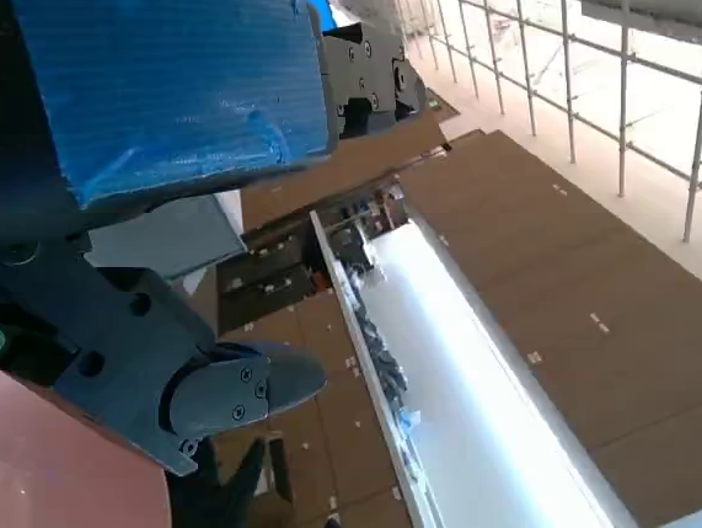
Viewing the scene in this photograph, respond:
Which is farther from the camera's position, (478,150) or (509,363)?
(478,150)

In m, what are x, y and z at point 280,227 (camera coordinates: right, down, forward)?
(-0.499, -0.262, 3.421)

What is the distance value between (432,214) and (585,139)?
1298mm

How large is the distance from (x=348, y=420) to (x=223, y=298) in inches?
46.97

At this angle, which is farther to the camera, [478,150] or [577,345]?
[478,150]

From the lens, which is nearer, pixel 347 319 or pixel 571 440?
pixel 571 440

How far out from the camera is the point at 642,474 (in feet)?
5.58

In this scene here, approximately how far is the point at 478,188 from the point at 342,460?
5.918ft

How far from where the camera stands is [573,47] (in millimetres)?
3119

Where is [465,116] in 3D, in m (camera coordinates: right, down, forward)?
(0.991, -1.281, 4.181)

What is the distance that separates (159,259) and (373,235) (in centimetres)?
240.8

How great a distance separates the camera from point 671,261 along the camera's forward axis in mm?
2246

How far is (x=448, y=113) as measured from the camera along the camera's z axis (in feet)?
14.06

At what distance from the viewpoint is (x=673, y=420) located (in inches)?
70.33

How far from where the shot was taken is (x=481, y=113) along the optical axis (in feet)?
13.56

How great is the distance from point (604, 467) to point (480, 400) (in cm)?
74.4

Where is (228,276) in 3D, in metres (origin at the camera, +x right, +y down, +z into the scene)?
(-0.816, 0.081, 3.184)

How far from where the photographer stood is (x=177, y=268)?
1127mm

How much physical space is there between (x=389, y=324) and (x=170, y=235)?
2005 mm

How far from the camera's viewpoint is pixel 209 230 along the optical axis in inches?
42.04

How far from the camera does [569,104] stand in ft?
10.89
